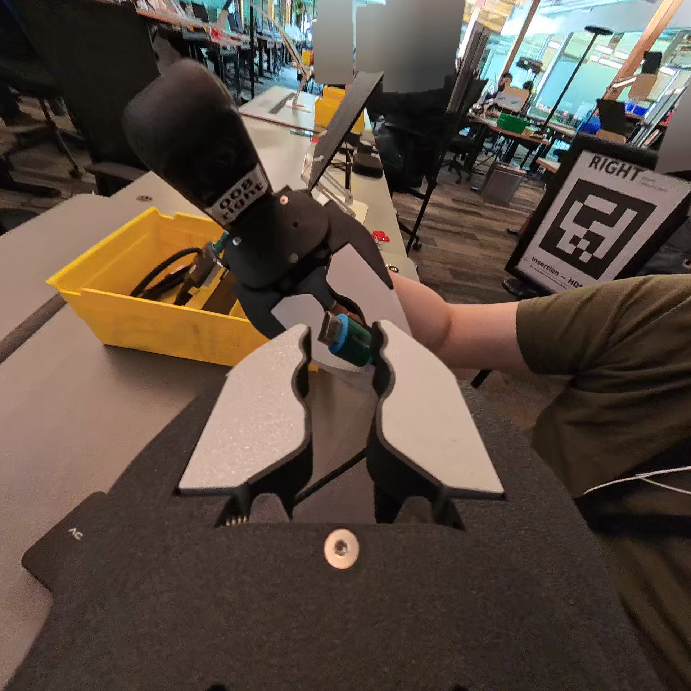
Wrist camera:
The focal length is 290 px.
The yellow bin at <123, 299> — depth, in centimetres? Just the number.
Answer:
30.7
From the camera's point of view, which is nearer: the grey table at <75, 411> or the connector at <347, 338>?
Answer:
connector
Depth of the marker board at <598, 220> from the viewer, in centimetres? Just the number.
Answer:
58.1
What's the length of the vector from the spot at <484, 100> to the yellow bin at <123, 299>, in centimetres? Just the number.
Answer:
571.0
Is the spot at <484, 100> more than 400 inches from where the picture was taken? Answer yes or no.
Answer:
no
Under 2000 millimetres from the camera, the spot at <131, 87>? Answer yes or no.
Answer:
yes
